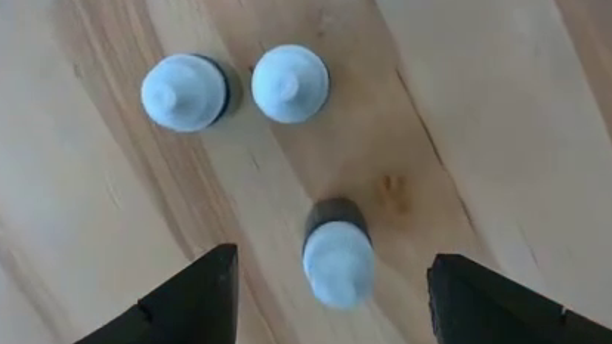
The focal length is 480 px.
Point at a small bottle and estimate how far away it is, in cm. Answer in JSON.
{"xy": [184, 89], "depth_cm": 10.1}
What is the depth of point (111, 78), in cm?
14.2
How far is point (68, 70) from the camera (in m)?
0.142
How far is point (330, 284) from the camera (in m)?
0.109
